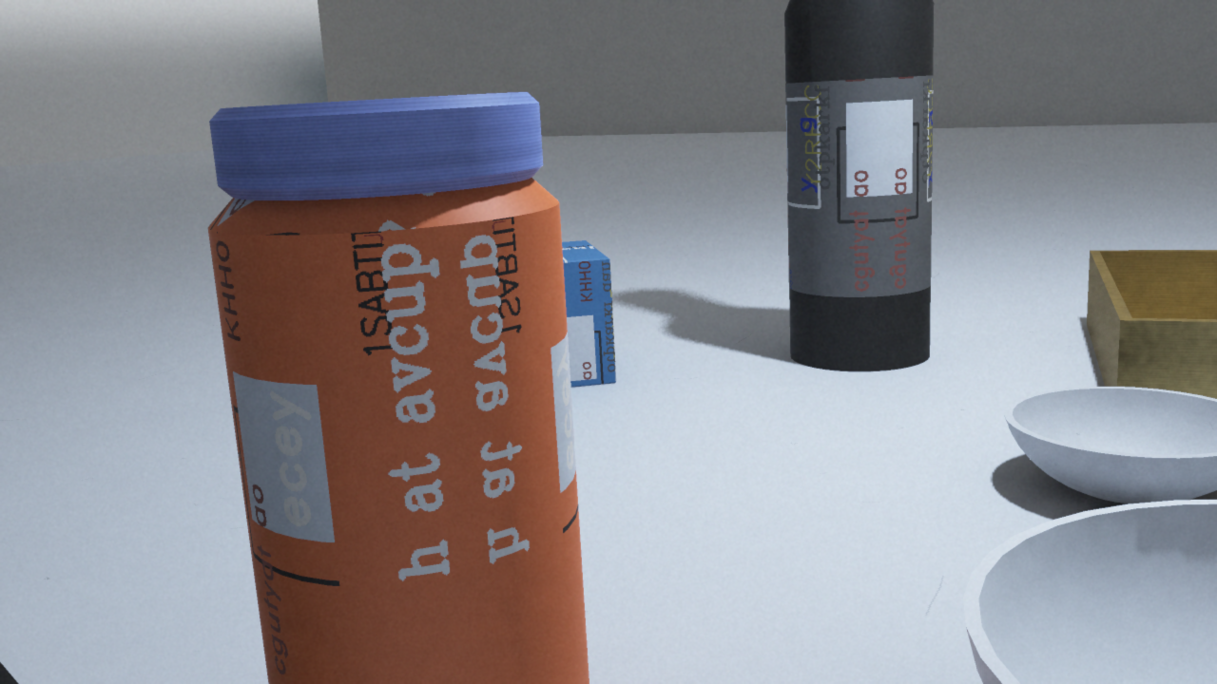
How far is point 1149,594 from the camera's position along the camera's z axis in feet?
0.86

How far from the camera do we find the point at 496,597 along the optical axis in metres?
0.19

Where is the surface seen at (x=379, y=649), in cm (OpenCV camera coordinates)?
(-3.9, 5.2, 18.7)

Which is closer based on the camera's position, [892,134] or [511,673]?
[511,673]

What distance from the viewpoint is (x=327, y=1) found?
5154 mm

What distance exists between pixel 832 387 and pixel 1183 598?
0.965 feet

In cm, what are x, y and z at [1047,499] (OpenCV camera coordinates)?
(15.7, 5.6, 39.4)

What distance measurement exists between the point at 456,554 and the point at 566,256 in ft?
1.32

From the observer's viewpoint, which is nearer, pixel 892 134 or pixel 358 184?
pixel 358 184

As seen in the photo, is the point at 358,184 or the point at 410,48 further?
the point at 410,48

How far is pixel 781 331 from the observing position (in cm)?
68.6

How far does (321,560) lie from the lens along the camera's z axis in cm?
18.5

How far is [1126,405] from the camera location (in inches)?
17.07

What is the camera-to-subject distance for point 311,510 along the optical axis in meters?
0.18

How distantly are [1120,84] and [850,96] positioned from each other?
268.1cm

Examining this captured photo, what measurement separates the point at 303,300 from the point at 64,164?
4455 mm

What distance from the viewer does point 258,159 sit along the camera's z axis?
6.89 inches

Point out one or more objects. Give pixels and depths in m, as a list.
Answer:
- bowl (1124, 432): 0.430 m
